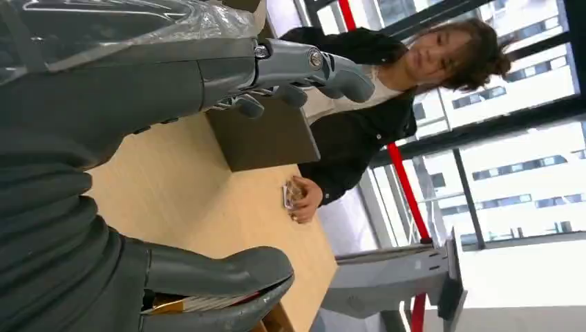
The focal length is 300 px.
<question>Compare the depth of point [176, 205] and point [203, 155]. Which is farther?</question>
<answer>point [203, 155]</answer>
<question>Give an estimate of the distance between point [176, 205] and point [218, 227]. Measure in inches. No need to be exact.</question>
<answer>3</answer>
<question>Please report the distance between the lens and point [161, 142]. Measure in inches. No need to be exact.</question>
<answer>15</answer>
<question>Estimate the depth separation of point [522, 306] relative to point [171, 181]. Measure in inches. No need to be exact.</question>
<answer>40</answer>
<question>What depth does the camera see point [218, 227] at, in inches? No need to be exact.</question>
<answer>17</answer>
